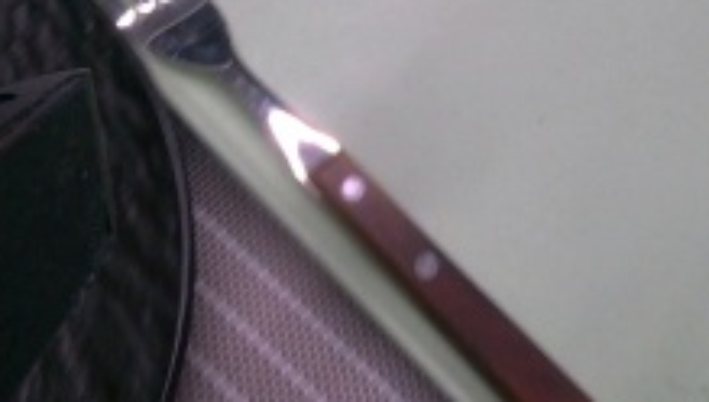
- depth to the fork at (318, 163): 18.9 cm
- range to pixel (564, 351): 18.2 cm
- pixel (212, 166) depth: 19.2 cm
